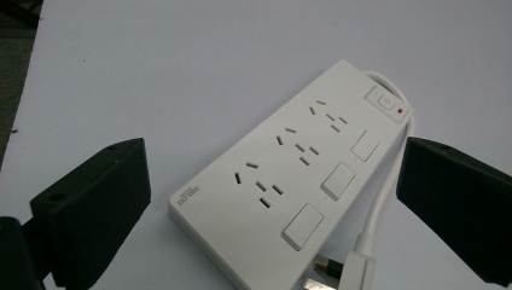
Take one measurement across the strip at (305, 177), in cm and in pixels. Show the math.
Real size ≈ 8.6 cm
Edges: (258, 125), (342, 217)
Apparent size = sqrt((342 - 258)^2 + (217 - 125)^2) = 125 px
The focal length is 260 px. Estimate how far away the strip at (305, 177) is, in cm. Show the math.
Depth = focal length * real size / apparent size = 260 * 8.6 / 125 = 17.9 cm
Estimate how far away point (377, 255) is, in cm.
18.6
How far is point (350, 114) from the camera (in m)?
0.220
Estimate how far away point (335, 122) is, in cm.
21.2
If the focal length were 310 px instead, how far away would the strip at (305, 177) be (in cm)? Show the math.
Depth = focal length * real size / apparent size = 310 * 8.6 / 125 = 21.3 cm
